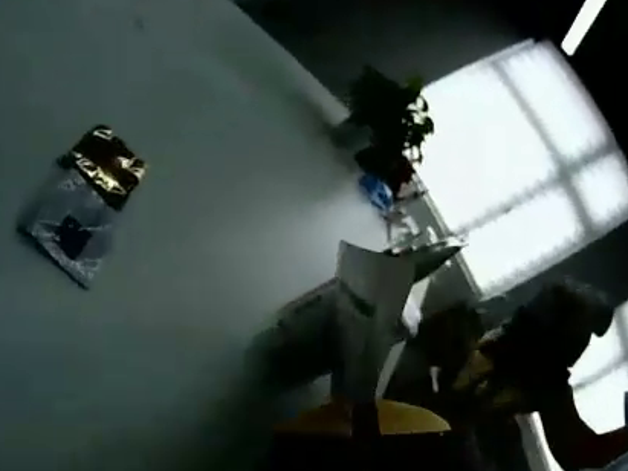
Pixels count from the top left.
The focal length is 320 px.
The camera sees the surface at x=298, y=126 at a depth of 72.8 centimeters.
The straight-line distance between the surface at x=526, y=84 and the surface at x=298, y=126 is 226.9 centimeters.
The distance from the surface at x=167, y=346 to the surface at x=356, y=126 is 97.0 centimeters.
The actual distance between the surface at x=378, y=219 and the surface at x=187, y=268 is close to 79.4 centimeters.
Seen from the camera, the surface at x=187, y=268 lies at a depth of 23.1 centimeters.
The surface at x=208, y=61 lies at roughly 46.5 centimeters from the camera.
The image puts the surface at x=526, y=84 at a depth of 194.1 centimeters.
